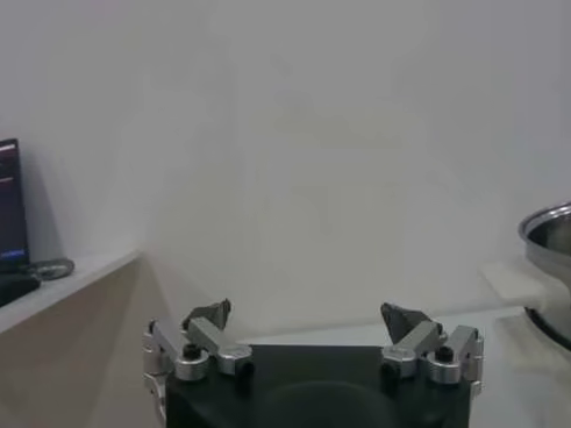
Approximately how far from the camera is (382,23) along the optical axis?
0.616 meters

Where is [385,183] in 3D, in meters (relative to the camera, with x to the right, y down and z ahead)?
(0.170, -0.052, 0.649)

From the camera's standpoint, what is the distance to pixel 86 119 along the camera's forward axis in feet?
2.448

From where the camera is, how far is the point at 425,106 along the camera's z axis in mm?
619

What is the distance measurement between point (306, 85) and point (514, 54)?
0.325m

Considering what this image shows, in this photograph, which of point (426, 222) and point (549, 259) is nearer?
point (549, 259)

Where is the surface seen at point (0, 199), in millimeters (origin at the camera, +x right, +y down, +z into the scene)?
(-577, -29, 779)

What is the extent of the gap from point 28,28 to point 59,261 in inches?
18.14

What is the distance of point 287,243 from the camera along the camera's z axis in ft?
2.292

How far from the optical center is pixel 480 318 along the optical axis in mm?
617

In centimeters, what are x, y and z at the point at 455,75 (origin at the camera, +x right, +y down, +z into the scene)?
(26.9, -22.0, 60.4)

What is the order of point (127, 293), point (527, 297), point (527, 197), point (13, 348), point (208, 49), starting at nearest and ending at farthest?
point (527, 297) → point (527, 197) → point (208, 49) → point (127, 293) → point (13, 348)

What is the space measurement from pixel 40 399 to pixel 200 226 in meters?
0.591

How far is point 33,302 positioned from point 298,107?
497 millimetres

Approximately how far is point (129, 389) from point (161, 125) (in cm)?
56.2

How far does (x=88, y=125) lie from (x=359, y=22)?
534mm

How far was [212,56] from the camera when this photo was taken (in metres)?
0.679

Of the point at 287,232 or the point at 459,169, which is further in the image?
the point at 287,232

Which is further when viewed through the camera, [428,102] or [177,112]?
[177,112]

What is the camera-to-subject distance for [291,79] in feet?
2.152

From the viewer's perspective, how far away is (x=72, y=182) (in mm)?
772

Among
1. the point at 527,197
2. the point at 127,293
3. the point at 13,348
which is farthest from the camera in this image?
the point at 13,348

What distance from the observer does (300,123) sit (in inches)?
26.10
